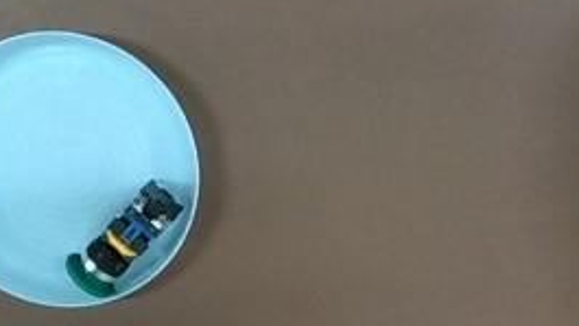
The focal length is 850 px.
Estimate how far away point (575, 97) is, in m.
0.555
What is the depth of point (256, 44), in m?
0.556
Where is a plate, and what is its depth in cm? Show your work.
Pixel: (51, 127)
Edges: (61, 31), (61, 307)
Span in the image = 307 - 31 = 276 px
True span: about 18.4 cm
Depth = focal length * true span / span in the image = 850 * 18.4 / 276 = 56.7 cm
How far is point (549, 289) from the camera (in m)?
0.577
